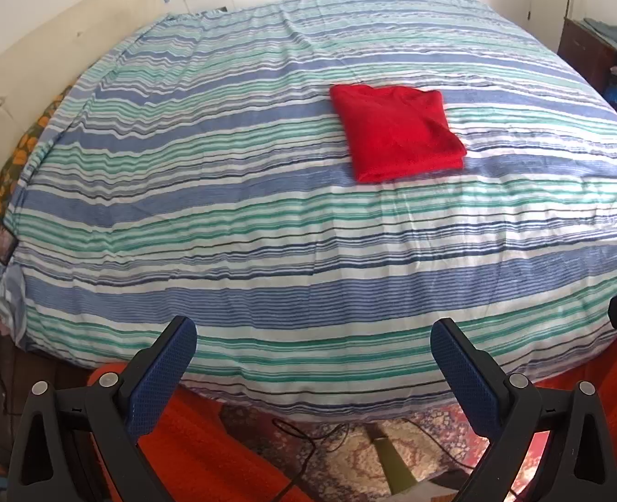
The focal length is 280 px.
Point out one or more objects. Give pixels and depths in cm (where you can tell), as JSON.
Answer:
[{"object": "floral pillow", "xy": [7, 190]}, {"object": "cream headboard", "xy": [7, 85]}, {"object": "striped bedspread", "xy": [222, 219], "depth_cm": 41.1}, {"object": "red garment", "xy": [395, 131], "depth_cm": 38.9}]

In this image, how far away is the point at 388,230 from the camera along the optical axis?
346 mm

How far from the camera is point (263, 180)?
440 millimetres

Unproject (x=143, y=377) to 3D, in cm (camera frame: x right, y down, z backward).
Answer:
(-5.3, 4.1, -7.3)

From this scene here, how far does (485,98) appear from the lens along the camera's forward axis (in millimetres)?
447

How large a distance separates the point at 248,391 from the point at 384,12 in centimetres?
123.5

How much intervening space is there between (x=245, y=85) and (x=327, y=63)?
215mm

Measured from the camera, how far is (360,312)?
11.90 inches

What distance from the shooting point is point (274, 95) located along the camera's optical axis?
0.563m

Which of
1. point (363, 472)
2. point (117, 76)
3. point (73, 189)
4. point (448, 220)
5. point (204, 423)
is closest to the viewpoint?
point (204, 423)

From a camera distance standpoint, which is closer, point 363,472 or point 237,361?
point 237,361

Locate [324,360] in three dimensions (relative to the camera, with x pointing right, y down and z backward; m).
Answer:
(0.017, 0.116, -0.285)

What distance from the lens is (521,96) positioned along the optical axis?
435 mm

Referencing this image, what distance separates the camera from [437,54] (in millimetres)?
556

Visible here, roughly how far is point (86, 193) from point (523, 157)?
0.871 m

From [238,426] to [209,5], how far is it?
2589mm

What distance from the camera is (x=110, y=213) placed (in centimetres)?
46.9
